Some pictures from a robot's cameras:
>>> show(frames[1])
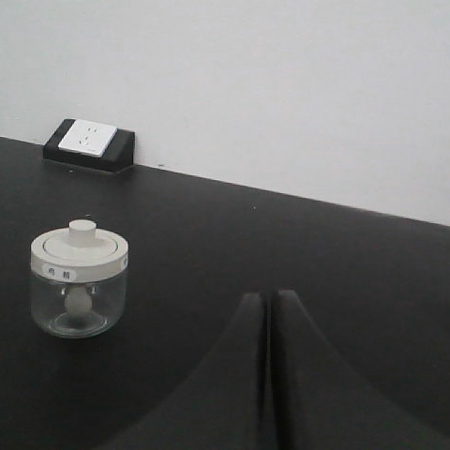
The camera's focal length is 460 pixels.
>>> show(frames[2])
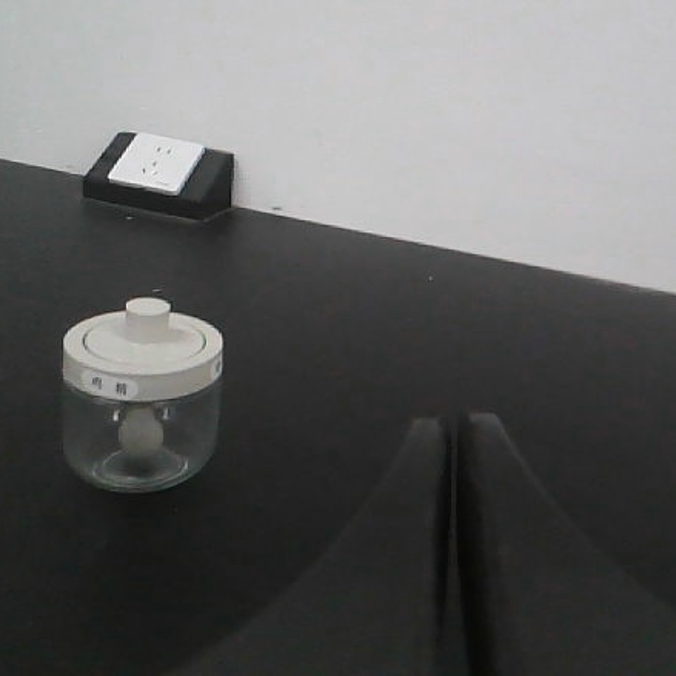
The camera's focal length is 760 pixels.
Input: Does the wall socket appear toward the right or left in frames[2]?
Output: Left.
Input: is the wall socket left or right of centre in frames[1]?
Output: Left.
